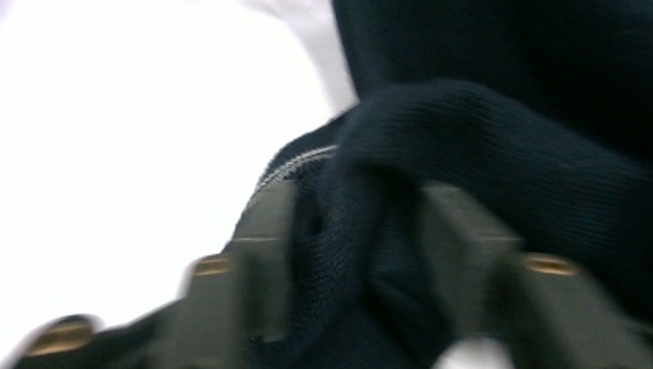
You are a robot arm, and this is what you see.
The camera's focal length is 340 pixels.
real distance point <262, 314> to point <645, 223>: 10.4 centimetres
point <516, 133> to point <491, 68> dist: 5.3 centimetres
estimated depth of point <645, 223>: 9.2 centimetres
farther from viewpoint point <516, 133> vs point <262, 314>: Point <516, 133>
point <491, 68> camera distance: 13.3 centimetres
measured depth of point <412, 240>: 10.2 centimetres
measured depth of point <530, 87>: 13.3 centimetres
